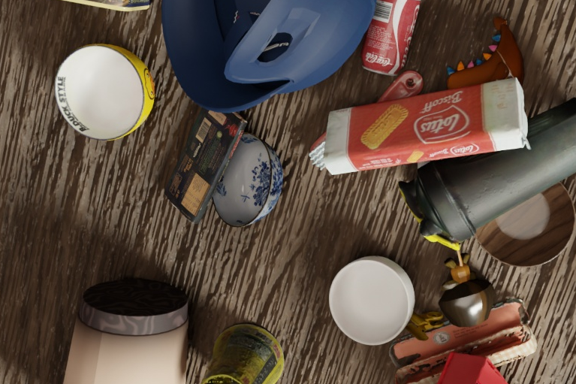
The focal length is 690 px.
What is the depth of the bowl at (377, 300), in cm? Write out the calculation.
Edges: (372, 255), (372, 345)
True size parallel to the image plane: about 11.1 cm
Size in the image = 345 - 255 = 90 px
Depth = focal length * true size / size in the image = 690 * 11.1 / 90 = 85.1 cm
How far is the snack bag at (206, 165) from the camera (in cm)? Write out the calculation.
Edges: (237, 113), (186, 217)
True size parallel to the image plane: about 14.5 cm
Size in the image = sqrt((237 - 186)^2 + (217 - 113)^2) = 116 px
Depth = focal length * true size / size in the image = 690 * 14.5 / 116 = 86.2 cm
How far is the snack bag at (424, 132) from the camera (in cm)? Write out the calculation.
Edges: (323, 141), (525, 111)
True size parallel to the image plane: about 22.4 cm
Size in the image = sqrt((525 - 323)^2 + (141 - 111)^2) = 204 px
Depth = focal length * true size / size in the image = 690 * 22.4 / 204 = 75.8 cm
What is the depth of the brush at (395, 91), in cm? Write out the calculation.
Edges: (310, 161), (420, 74)
True size parallel to the image plane: about 17.0 cm
Size in the image = sqrt((420 - 310)^2 + (161 - 74)^2) = 140 px
Depth = focal length * true size / size in the image = 690 * 17.0 / 140 = 83.8 cm
